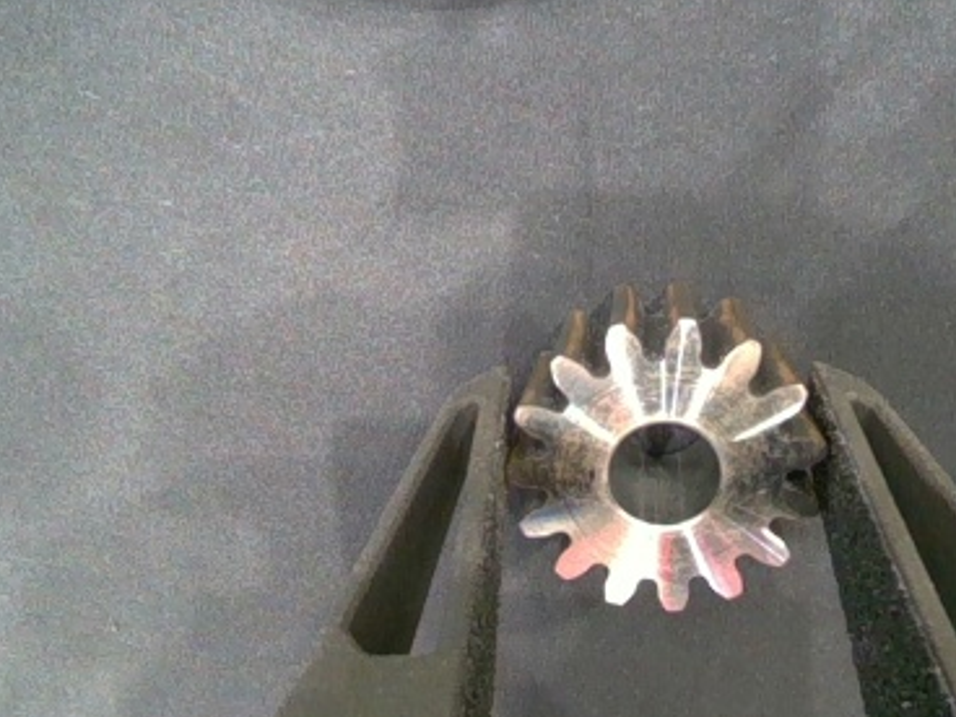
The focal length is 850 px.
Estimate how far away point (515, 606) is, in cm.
14.9
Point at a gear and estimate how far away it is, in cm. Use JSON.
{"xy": [666, 422], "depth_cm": 10.7}
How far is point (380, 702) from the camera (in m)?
0.07
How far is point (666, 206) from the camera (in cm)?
12.1
